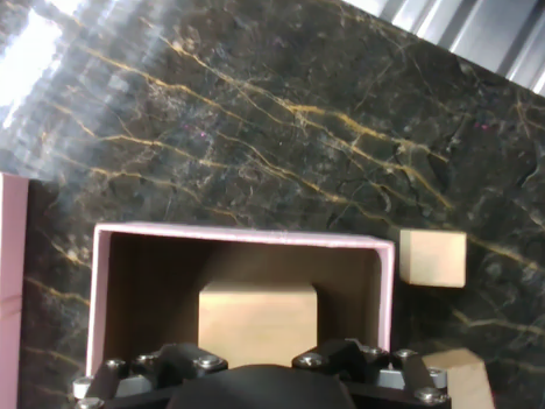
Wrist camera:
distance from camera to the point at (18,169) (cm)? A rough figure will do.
33
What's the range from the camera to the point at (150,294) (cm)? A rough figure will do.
32
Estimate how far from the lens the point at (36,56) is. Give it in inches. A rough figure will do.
13
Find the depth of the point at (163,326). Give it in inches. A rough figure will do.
13
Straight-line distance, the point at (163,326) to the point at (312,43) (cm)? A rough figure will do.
20
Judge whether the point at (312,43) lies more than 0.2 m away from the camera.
yep
